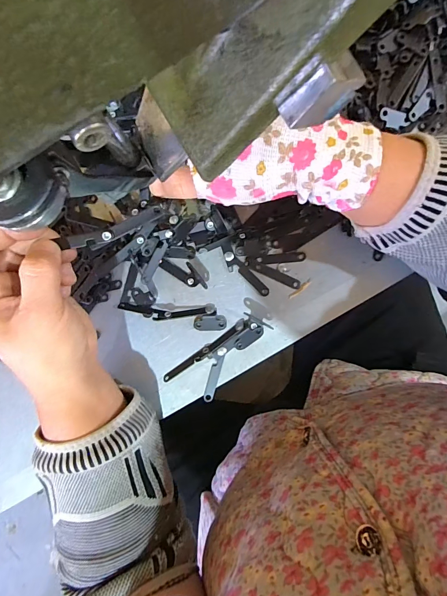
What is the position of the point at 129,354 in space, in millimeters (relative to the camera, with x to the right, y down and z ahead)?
(-88, 53, 320)

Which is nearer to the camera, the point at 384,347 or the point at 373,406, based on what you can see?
the point at 373,406

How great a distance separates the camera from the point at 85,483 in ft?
0.834

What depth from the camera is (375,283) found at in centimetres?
30.0

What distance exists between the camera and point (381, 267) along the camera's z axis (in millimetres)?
299

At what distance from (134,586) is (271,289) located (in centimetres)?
26.2

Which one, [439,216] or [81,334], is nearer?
[439,216]

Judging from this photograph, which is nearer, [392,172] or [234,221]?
[392,172]

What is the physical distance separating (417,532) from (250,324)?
0.179 meters

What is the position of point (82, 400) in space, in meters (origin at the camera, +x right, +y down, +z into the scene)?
(-0.098, 0.072, 0.240)

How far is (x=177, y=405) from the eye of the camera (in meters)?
0.318

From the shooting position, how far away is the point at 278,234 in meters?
0.306

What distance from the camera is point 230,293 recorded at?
312 millimetres

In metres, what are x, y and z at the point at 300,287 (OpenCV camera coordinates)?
(0.068, -0.009, 0.306)

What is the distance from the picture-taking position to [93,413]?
0.812 feet

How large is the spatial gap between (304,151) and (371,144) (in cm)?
4.0

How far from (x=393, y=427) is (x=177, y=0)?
0.290 metres

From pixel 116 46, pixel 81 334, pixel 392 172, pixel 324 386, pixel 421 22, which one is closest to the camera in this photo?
pixel 116 46

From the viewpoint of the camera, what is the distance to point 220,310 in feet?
1.028

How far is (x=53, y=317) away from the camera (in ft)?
0.688

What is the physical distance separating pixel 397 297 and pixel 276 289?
0.716 ft

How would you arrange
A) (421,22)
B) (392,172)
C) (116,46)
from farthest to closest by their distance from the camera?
(421,22) → (392,172) → (116,46)

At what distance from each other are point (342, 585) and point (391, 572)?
0.029 meters
